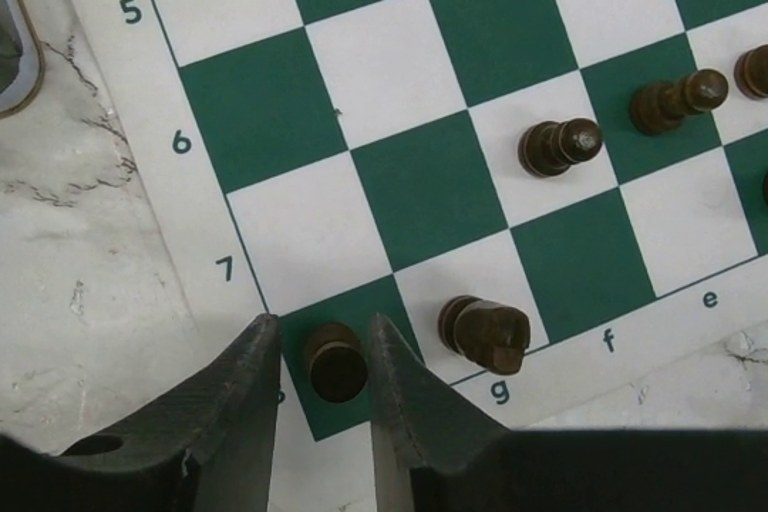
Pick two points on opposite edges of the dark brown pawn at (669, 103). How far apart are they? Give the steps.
True size ~ 2.7 cm
Edges: (632, 116), (727, 85)
Apparent size = sqrt((727 - 632)**2 + (116 - 85)**2) = 100 px
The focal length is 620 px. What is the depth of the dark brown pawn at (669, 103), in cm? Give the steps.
Depth = focal length * true size / apparent size = 620 * 2.7 / 100 = 16.7 cm
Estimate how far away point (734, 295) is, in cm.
19.1
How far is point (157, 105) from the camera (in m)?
0.168
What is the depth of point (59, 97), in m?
0.166
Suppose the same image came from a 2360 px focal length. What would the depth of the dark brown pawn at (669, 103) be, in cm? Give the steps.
Depth = focal length * true size / apparent size = 2360 * 2.7 / 100 = 63.7 cm
